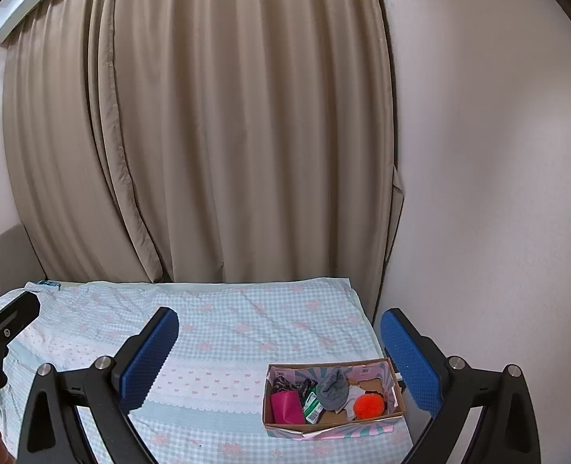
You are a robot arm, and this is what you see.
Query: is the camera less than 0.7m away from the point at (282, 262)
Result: No.
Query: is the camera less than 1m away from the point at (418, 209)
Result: Yes.
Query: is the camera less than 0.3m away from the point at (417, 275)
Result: No.
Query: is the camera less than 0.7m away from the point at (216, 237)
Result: No.
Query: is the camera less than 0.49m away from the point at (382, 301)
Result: No.
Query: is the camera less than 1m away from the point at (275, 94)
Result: Yes.
